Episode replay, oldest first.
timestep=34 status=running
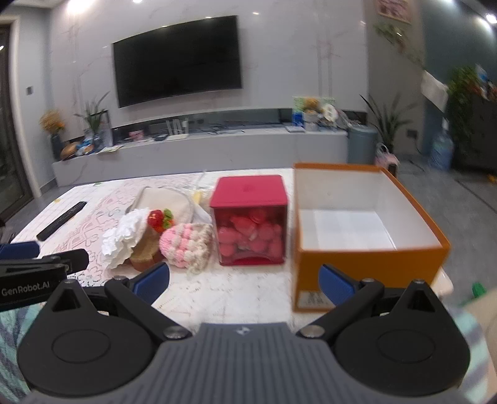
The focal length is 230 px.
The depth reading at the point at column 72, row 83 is 1.75 m.
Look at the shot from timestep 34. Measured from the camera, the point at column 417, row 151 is 2.05 m away.
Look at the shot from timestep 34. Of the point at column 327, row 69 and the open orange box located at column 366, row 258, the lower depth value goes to the open orange box located at column 366, row 258.
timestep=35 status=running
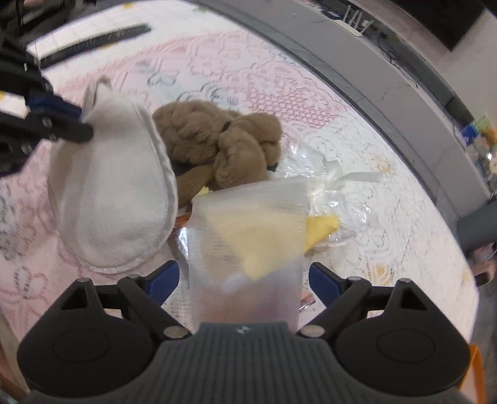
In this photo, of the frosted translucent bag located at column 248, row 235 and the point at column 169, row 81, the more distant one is the point at column 169, row 81.
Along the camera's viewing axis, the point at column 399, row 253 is 0.27 m out.
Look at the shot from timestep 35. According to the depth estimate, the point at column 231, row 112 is 0.23 m from the camera.
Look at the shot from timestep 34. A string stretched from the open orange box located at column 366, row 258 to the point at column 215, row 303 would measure 0.24 m.
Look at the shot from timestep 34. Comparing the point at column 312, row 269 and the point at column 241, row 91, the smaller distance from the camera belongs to the point at column 312, row 269.
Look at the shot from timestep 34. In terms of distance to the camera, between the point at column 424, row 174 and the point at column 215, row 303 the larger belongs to the point at column 424, row 174.
